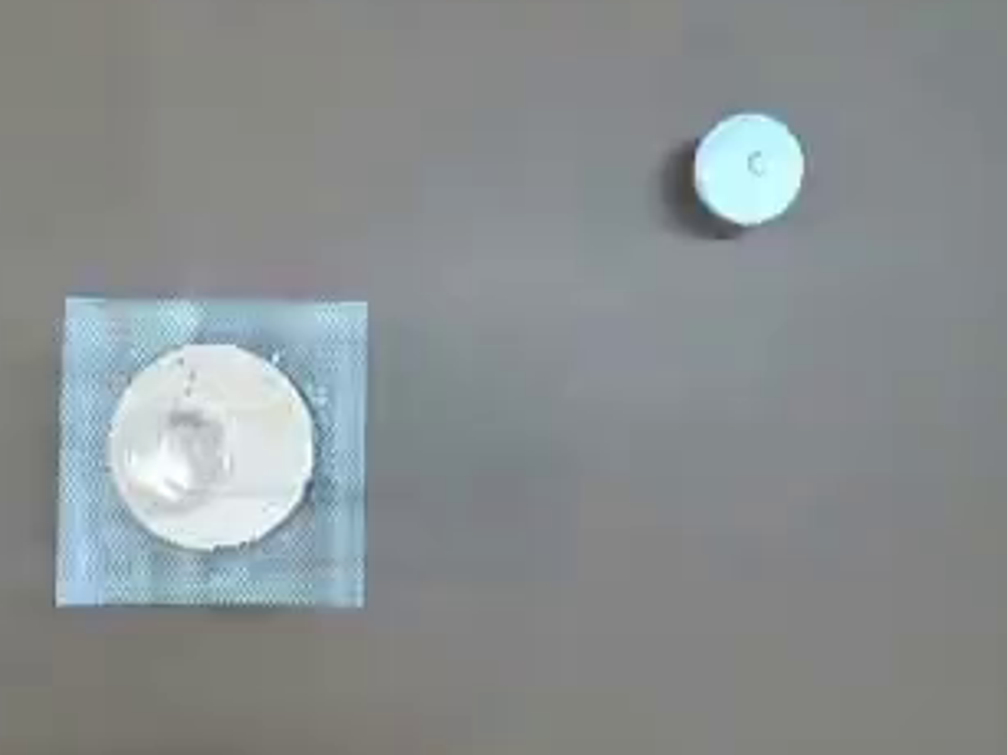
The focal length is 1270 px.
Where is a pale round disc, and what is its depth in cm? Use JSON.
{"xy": [208, 451], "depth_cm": 51.2}
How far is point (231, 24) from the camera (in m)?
0.64
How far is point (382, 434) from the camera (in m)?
0.64
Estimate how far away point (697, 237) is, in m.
0.63
